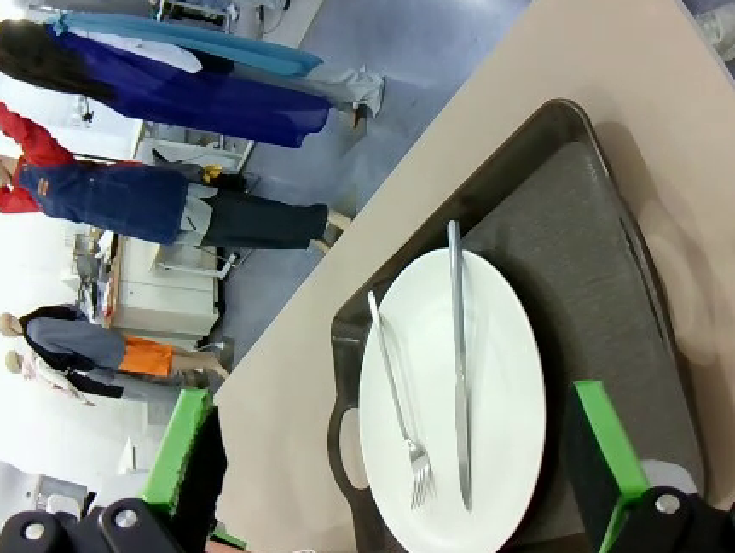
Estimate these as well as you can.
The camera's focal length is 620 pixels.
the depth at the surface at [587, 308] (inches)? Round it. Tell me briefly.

In camera coordinates, the surface at [587, 308] has a depth of 15 in.

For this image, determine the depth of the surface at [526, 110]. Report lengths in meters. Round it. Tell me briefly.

Looking through the camera, the surface at [526, 110] is about 0.46 m away.

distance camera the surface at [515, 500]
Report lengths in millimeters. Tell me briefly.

The surface at [515, 500] lies at roughly 395 mm from the camera.

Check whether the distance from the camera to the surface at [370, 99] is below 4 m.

yes

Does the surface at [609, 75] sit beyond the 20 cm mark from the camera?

yes

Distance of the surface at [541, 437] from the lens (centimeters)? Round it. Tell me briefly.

Along the camera's viewing axis, the surface at [541, 437] is 38 cm out.

